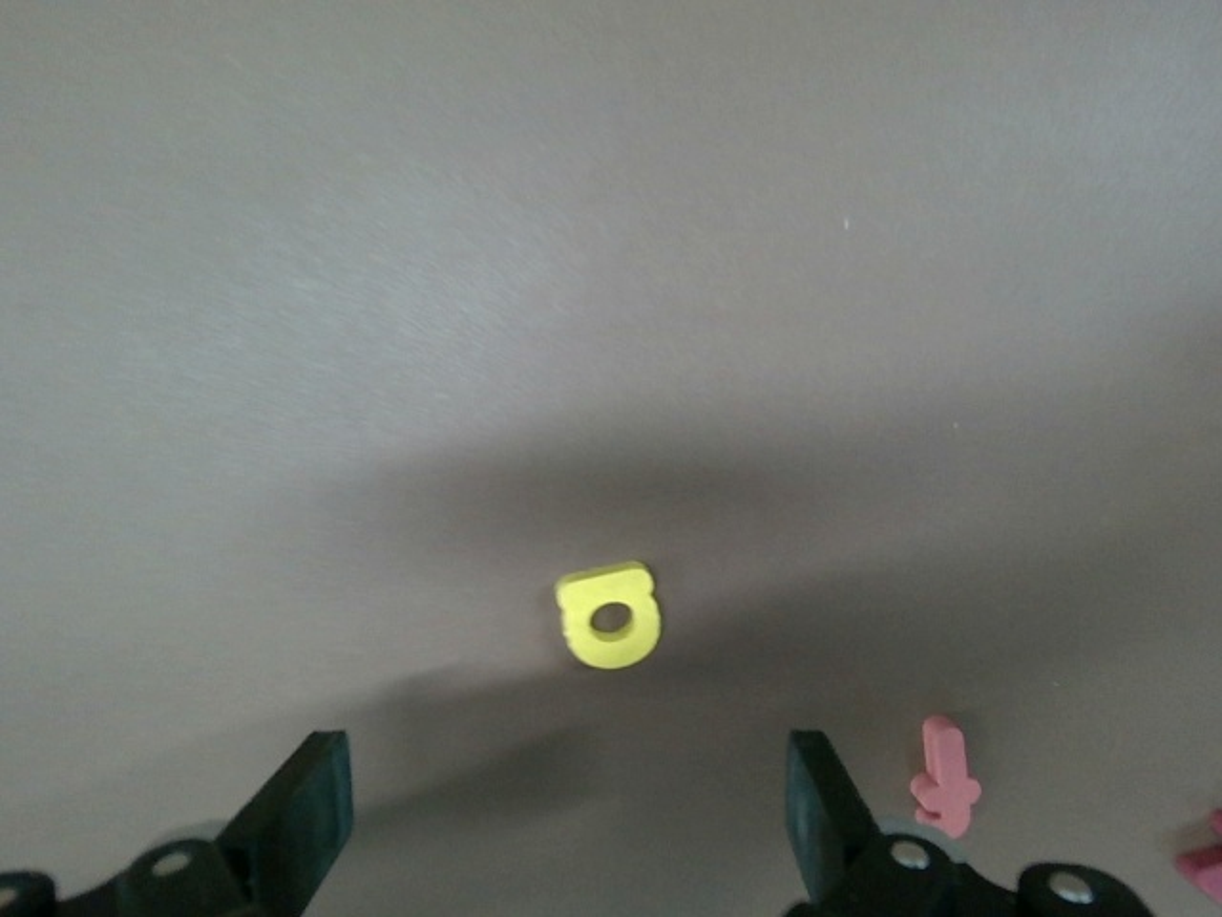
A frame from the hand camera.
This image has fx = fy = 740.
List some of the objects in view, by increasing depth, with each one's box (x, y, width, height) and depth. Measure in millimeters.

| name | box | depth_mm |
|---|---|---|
| yellow foam letter | [556, 562, 105, 107] | 188 |
| pink foam piece | [911, 714, 70, 125] | 206 |

